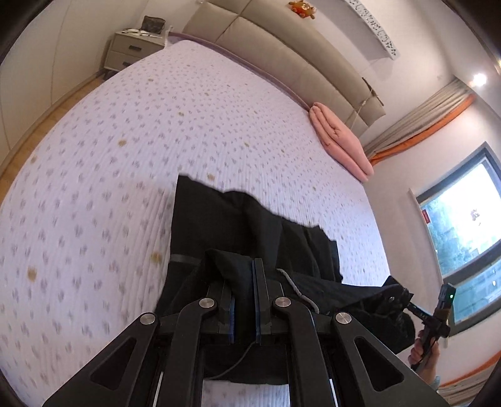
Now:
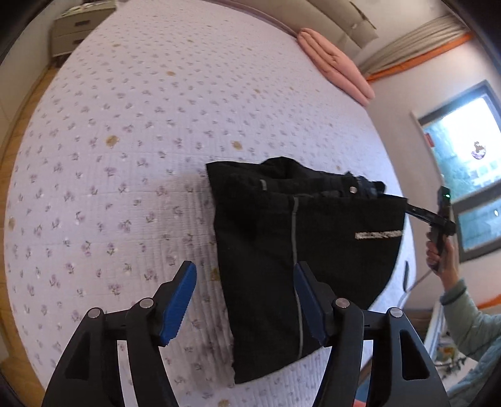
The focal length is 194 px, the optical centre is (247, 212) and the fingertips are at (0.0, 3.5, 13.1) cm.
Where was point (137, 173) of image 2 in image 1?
[129, 168]
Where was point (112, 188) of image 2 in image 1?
[109, 170]
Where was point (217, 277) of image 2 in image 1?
[154, 260]
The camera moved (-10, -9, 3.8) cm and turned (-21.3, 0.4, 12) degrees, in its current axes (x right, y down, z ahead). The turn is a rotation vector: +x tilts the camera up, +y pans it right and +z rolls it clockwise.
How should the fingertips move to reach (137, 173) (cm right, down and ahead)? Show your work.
Same point in image 1: (129, 168)
Lens distortion: noticeable, but triangulation still works here
Corrected for the turn = (129, 168) rotated by (21.3, -0.4, -12) degrees = (94, 113)
Shift in y = 113 - 173 = -60 px
Pixels from centre = 113 - 212 = -99 px
Depth = (focal length × move down - pixels from centre × move ahead) / shift = (194 × (-9) - (-99) × 3.8) / (-60) = (-1746 - (-376.2)) / (-60) = -1369.8 / (-60) = 22.8 cm
Right of the camera ≈ -14.9 cm
Down from the camera ≈ -5.3 cm
Offset = (right, down, depth) - fingertips = (-14.9, -5.3, 22.8) - (0.0, 3.5, 13.1) = (-14.9, -8.8, 9.7) cm
Would the fingertips close on that exact spot? no
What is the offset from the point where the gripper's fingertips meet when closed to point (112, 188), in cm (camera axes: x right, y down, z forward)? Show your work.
Same point in image 1: (109, 170)
Lens distortion: noticeable, but triangulation still works here
Corrected for the turn = (109, 170) rotated by (21.3, -0.4, -12) degrees = (73, 121)
Shift in y = 121 - 188 = -67 px
Pixels from centre = 121 - 212 = -91 px
Depth = (focal length × move down - pixels from centre × move ahead) / shift = (194 × (-9) - (-91) × 3.8) / (-67) = (-1746 - (-345.8)) / (-67) = -1400.2 / (-67) = 20.9 cm
Right of the camera ≈ -17.8 cm
Down from the camera ≈ -3.2 cm
Offset = (right, down, depth) - fingertips = (-17.8, -3.2, 20.9) - (0.0, 3.5, 13.1) = (-17.8, -6.7, 7.8) cm
Would the fingertips close on that exact spot? no
